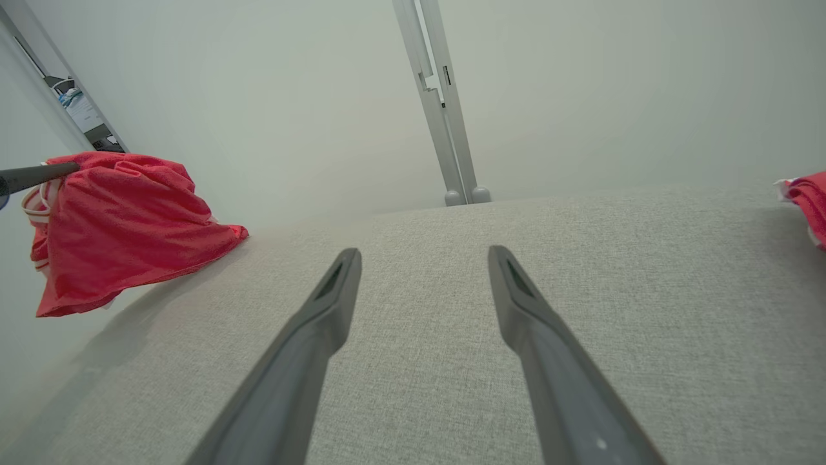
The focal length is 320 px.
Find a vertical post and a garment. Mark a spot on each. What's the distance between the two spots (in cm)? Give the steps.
Vertical post: at (441, 128), depth ≈ 68.9 cm
Garment: at (123, 219), depth ≈ 38.7 cm
Offset across the image ≈ 47.2 cm
Depth offset = 68.9 − 38.7 = 30.2 cm
Straight-line distance = √(offset across the image² + depth offset²) = √(47.2² + 30.2²) = 56.0 cm
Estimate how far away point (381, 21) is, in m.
0.604
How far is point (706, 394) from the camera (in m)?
0.153
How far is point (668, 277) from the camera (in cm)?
21.8
